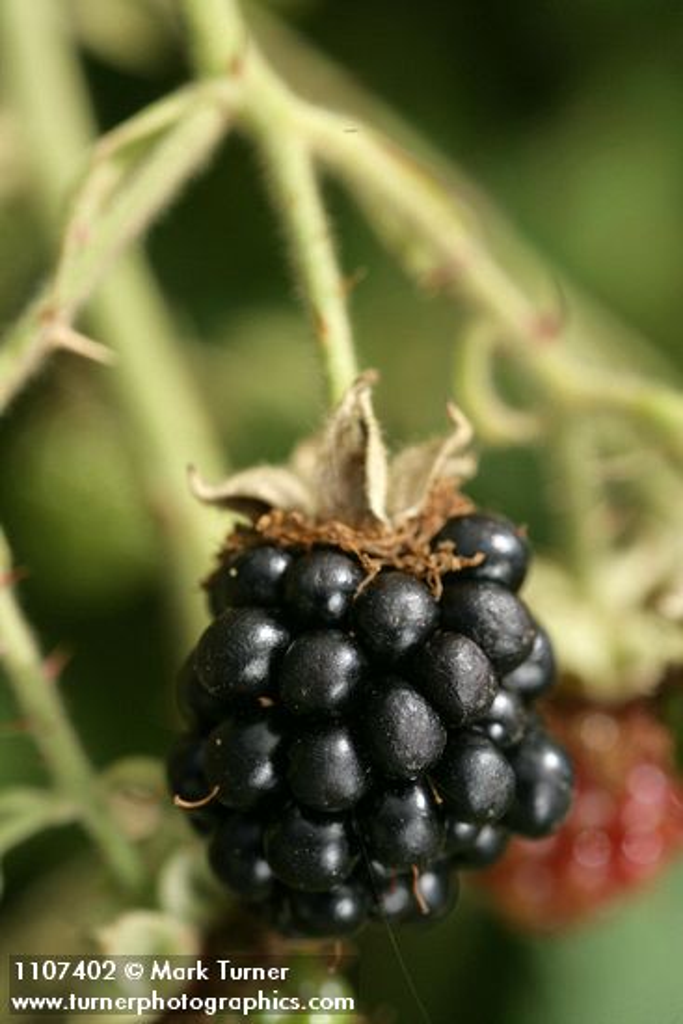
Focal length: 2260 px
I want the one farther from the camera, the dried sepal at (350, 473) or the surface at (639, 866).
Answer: The surface at (639, 866) sits farther back.
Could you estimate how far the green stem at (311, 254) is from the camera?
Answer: Close to 10.4 cm.
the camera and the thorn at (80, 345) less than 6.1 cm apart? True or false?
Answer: false
